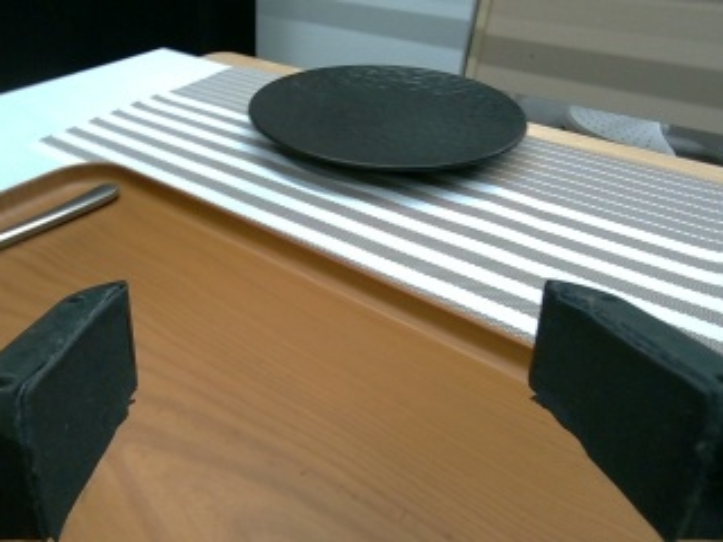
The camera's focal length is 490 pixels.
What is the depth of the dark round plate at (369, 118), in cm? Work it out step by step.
True size ≈ 20.0 cm
Edges: (251, 118), (525, 118)
Apparent size = 525 - 251 = 274 px
Distance from the camera = focal length * true size / apparent size = 490 * 20.0 / 274 = 35.8 cm
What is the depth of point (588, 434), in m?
0.08
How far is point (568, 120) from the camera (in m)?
1.76
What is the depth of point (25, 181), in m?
0.30
